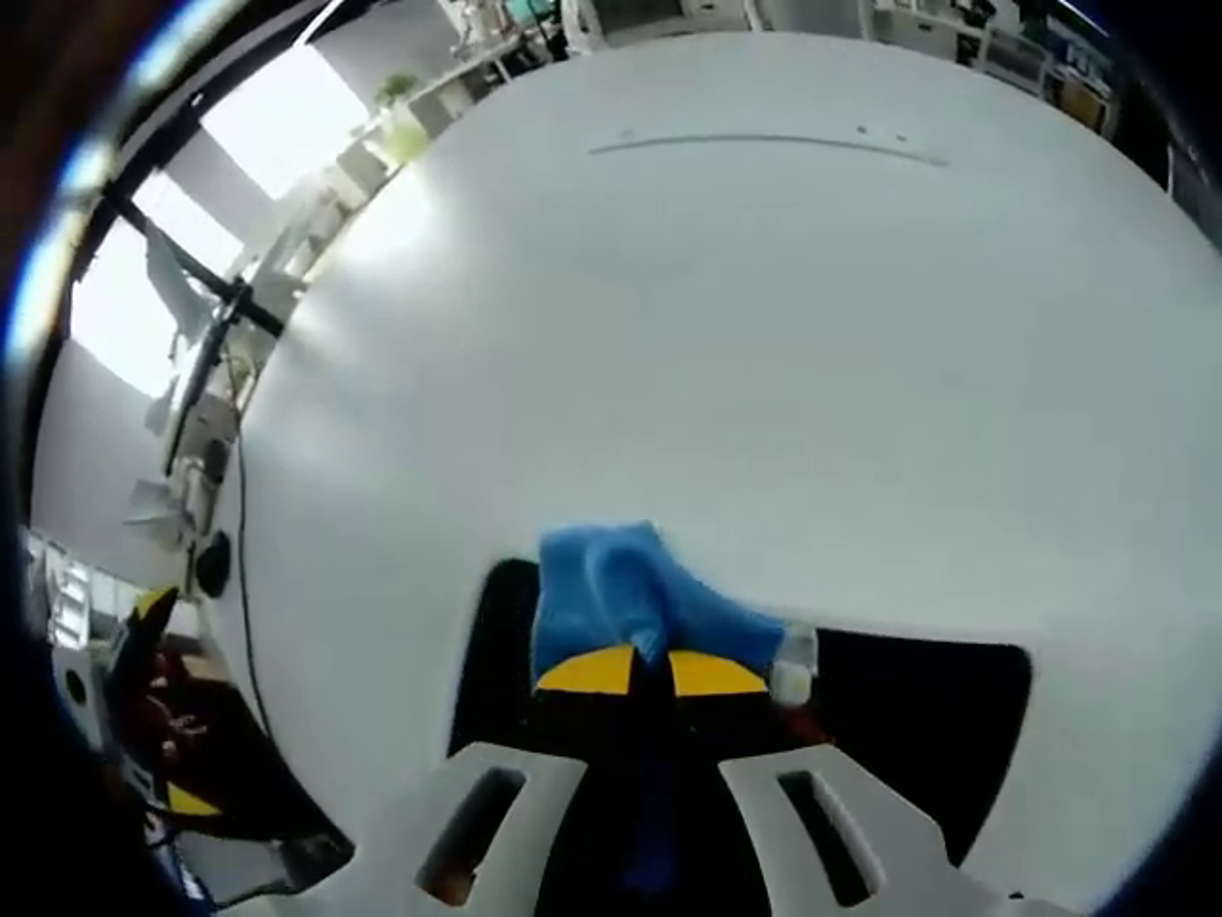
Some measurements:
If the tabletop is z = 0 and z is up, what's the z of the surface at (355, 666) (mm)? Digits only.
0

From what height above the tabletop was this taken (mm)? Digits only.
146

